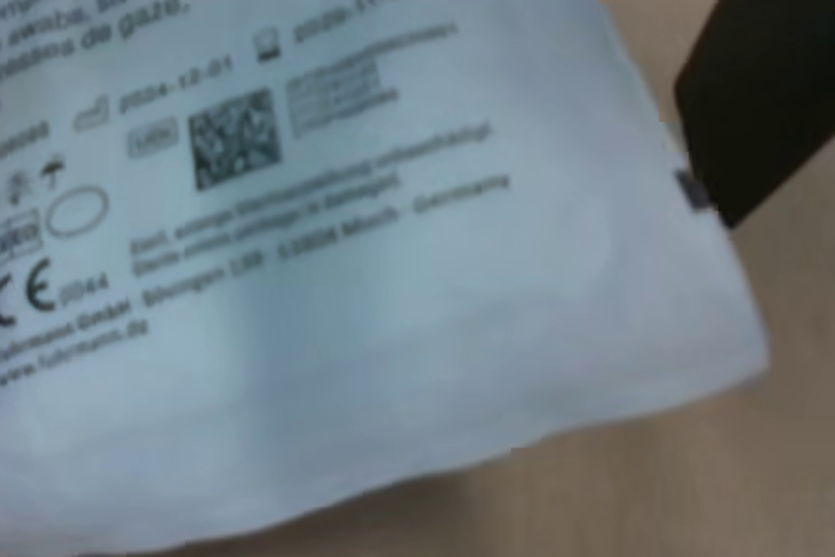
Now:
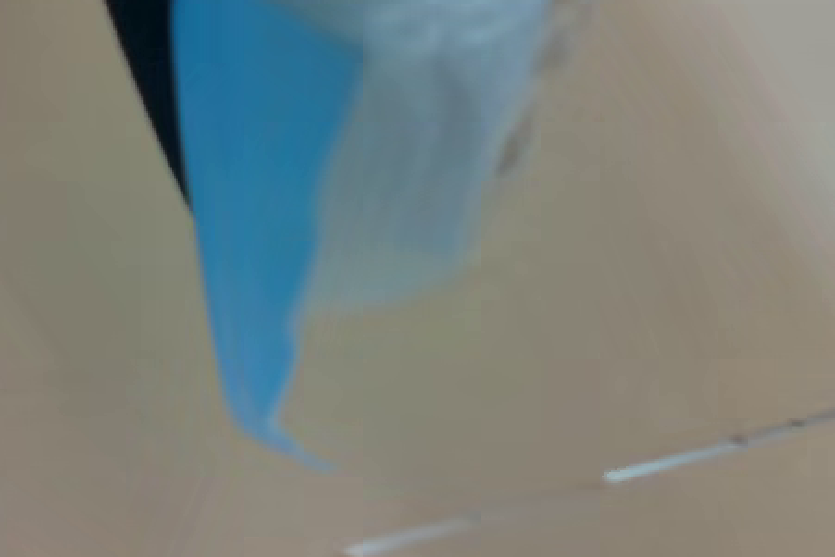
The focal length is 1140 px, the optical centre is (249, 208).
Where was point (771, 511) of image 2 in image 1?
out of view
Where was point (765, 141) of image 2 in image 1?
out of view
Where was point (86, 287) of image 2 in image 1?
out of view
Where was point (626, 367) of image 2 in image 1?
out of view
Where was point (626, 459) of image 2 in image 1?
out of view
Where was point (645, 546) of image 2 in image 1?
out of view
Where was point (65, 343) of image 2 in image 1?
out of view
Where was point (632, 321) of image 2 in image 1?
out of view
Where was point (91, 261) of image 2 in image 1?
out of view
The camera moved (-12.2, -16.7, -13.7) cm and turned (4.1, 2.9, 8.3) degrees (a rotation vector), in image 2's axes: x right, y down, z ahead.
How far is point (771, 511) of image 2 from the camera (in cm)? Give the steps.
In image 1: out of view, so can't triangulate
Depth ≈ 33.6 cm
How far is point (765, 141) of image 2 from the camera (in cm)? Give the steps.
In image 1: out of view, so can't triangulate
Depth ≈ 40.9 cm
